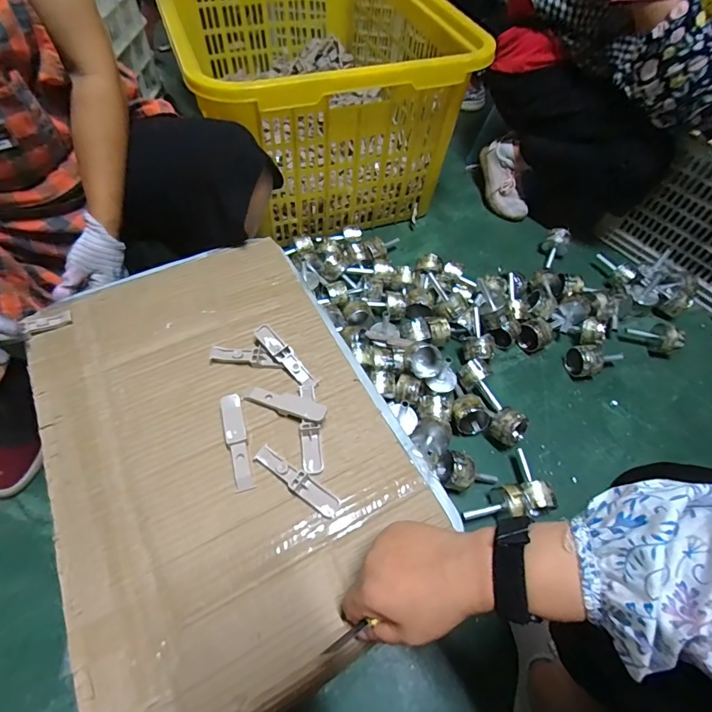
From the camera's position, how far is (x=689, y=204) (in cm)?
95.6

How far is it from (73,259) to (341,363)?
0.410 m

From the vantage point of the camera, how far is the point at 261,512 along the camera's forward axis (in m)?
0.408

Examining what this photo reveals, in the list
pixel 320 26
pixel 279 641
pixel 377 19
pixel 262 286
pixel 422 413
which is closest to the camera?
pixel 279 641

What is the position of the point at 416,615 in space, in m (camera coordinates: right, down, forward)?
(0.043, 0.187, 0.302)

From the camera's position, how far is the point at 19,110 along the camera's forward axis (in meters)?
0.508

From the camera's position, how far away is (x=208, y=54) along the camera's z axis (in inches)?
50.52

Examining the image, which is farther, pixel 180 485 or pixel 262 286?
pixel 262 286

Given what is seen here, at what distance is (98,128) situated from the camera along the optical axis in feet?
1.874

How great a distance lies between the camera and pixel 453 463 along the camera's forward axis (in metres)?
0.693

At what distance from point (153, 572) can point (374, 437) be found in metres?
0.242

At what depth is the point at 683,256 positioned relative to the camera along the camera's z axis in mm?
1012

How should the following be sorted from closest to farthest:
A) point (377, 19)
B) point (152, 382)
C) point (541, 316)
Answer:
point (152, 382) < point (541, 316) < point (377, 19)

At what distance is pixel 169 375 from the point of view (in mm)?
480

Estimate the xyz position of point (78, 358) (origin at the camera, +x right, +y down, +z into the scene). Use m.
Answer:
(-0.328, 0.003, 0.497)

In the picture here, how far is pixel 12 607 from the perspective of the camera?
59.2 centimetres

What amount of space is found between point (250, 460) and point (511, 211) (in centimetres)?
104.7

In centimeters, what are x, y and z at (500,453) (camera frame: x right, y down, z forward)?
(26.7, 18.0, 77.5)

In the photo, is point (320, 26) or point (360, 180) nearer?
point (360, 180)

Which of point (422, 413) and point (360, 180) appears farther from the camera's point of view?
point (360, 180)

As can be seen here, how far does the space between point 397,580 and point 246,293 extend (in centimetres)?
39.7

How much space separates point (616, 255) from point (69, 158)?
1.221 m

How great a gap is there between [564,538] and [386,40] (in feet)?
4.398
